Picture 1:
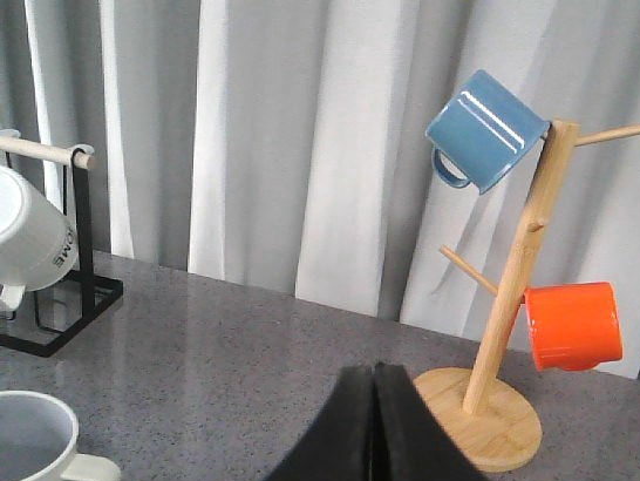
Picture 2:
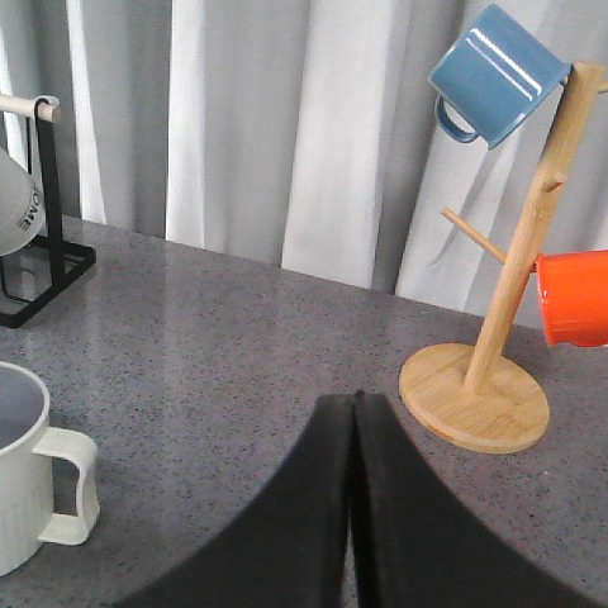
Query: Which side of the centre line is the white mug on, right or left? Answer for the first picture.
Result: left
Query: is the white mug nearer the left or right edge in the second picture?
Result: left
